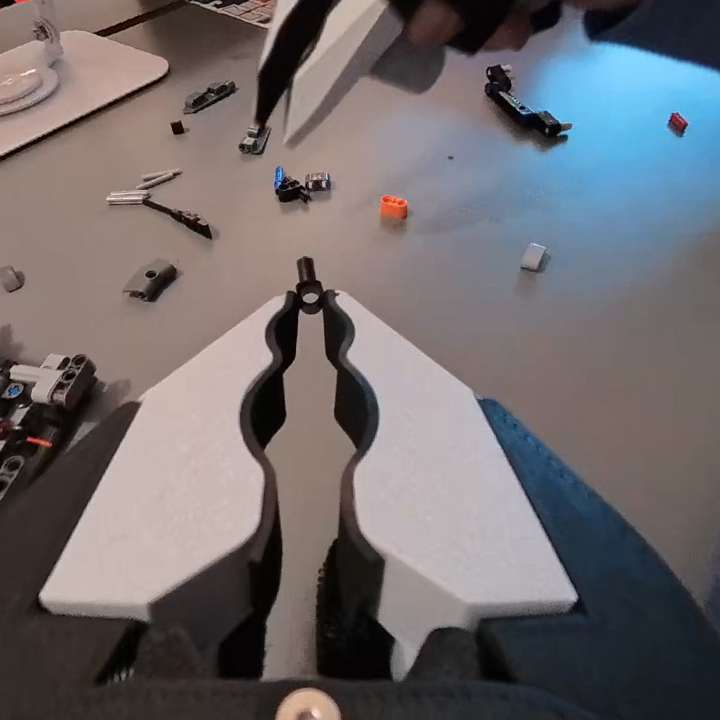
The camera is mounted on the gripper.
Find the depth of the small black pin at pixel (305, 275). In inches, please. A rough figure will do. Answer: Somewhere near 6 in.
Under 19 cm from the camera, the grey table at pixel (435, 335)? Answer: no
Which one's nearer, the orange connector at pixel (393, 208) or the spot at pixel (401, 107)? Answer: The orange connector at pixel (393, 208) is closer.
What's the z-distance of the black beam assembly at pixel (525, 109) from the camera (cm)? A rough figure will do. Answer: Somewhere near 36 cm.
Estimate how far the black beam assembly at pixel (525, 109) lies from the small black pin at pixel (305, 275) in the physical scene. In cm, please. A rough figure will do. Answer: That's roughly 28 cm.
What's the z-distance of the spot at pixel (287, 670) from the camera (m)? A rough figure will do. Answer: That's 0.16 m.
